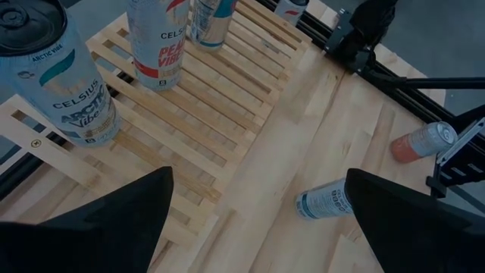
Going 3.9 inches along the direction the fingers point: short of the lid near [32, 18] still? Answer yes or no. no
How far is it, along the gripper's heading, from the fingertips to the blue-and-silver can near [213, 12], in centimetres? 23.5 centimetres.
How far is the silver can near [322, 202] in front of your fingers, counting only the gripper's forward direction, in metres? I'd say 0.251 metres.
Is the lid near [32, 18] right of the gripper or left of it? The lid near [32, 18]? left.
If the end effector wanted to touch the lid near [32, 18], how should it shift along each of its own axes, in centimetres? Using the gripper's own axes, the move from the fingertips to the lid near [32, 18] is 13.5 centimetres to the left, 7.3 centimetres up and 6.2 centimetres forward.
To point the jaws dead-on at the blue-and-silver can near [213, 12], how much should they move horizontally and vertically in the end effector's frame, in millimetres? The gripper should go 49 millimetres to the left and 98 millimetres up.
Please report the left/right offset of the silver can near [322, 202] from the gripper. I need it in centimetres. Maybe 11.9 centimetres to the right.
